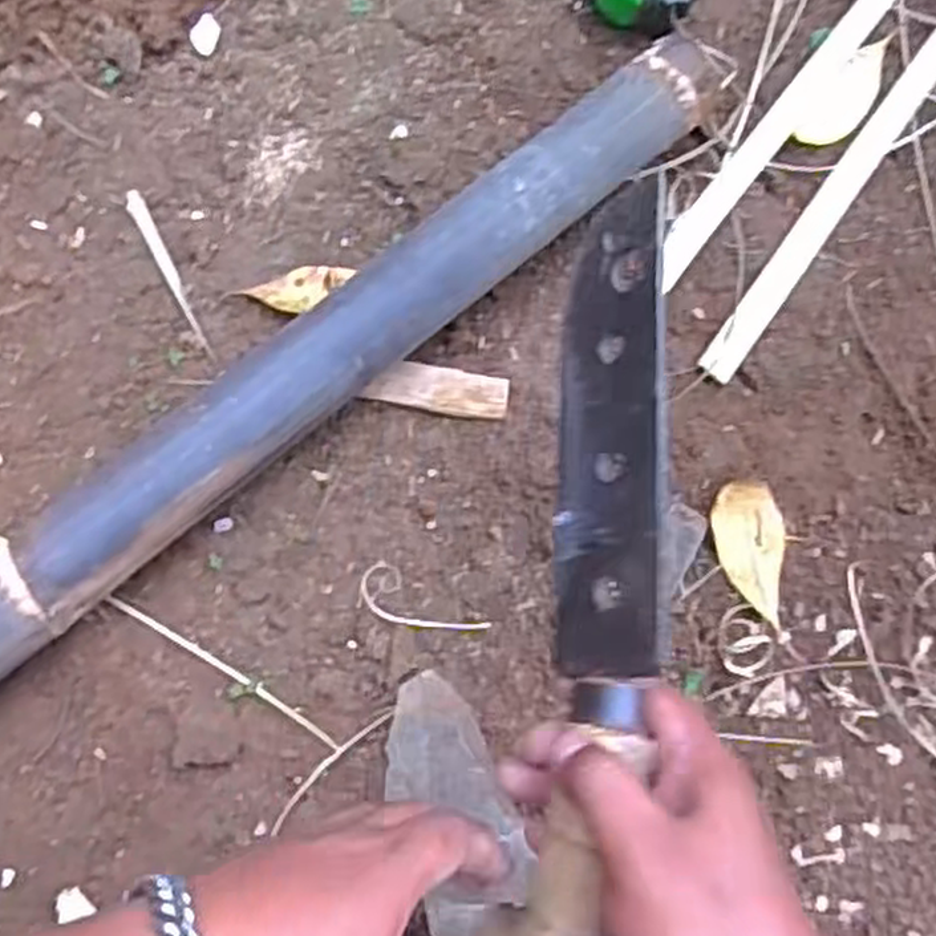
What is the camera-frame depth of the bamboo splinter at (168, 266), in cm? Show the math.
Edges: (132, 189), (211, 360)
Real size across the line of sight: about 11.1 cm
Apparent size = sqrt((211 - 132)^2 + (360 - 189)^2) = 188 px
Focal length: about 970 px
Depth = focal length * real size / apparent size = 970 * 11.1 / 188 = 57.3 cm
